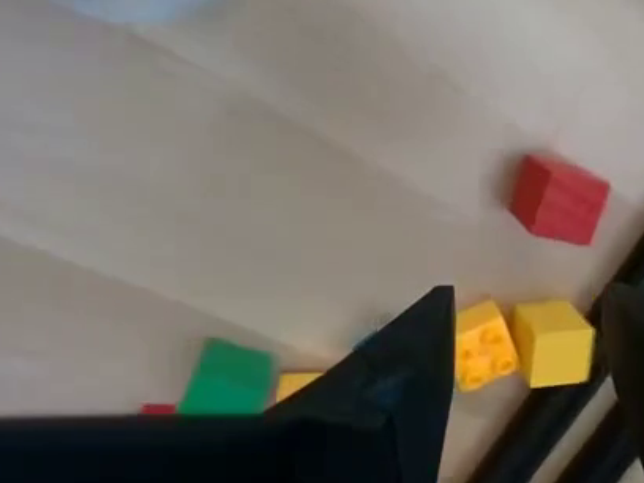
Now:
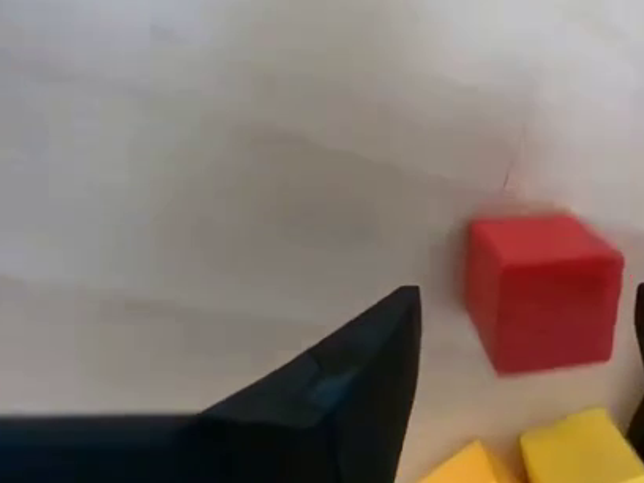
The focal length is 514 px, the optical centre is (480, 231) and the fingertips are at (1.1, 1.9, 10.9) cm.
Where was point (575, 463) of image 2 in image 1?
[550, 318]
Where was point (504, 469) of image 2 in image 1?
[503, 319]
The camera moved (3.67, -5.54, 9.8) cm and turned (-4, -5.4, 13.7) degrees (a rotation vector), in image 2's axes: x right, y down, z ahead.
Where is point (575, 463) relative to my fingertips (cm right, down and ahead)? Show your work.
In image 1: (550, 318)
Lens distortion: small
Corrected for the turn = (550, 318) rotated by (4, 5.4, -13.7) degrees = (614, 258)
Shift in y = 258 - 463 = -205 px
Pixels from centre = 258 - 231 = 27 px
Depth = (focal length * move down - pixels from centre * move ahead) / shift = (514 * (-5.54) - 27 * 9.8) / (-205) = (-2847.56 - 264.6) / (-205) = -3112.16 / (-205) = 15.2 cm
Right of the camera = (x - centre x) * depth / focal length = (575 - 480) * 15.2 / 514 = 2.8 cm
Down from the camera = (y - centre y) * depth / focal length = (463 - 231) * 15.2 / 514 = 6.9 cm
From the fingertips = (right, down, depth) - fingertips = (2.8, 6.9, 15.2) - (1.1, 1.9, 10.9) = (1.7, 5.0, 4.3) cm
Is that point where the fingertips would close? no
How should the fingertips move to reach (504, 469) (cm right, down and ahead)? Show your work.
In image 1: (503, 319)
Lens distortion: small
Corrected for the turn = (503, 319) rotated by (4, 5.4, -13.7) degrees = (567, 270)
Shift in y = 270 - 469 = -199 px
Pixels from centre = 270 - 231 = 39 px
Depth = (focal length * move down - pixels from centre * move ahead) / shift = (514 * (-5.54) - 39 * 9.8) / (-199) = (-2847.56 - 382.2) / (-199) = -3229.76 / (-199) = 16.2 cm
Right of the camera = (x - centre x) * depth / focal length = (504 - 480) * 16.2 / 514 = 0.8 cm
Down from the camera = (y - centre y) * depth / focal length = (469 - 231) * 16.2 / 514 = 7.5 cm
From the fingertips = (right, down, depth) - fingertips = (0.8, 7.5, 16.2) - (1.1, 1.9, 10.9) = (-0.3, 5.6, 5.3) cm
Is that point where the fingertips would close? no
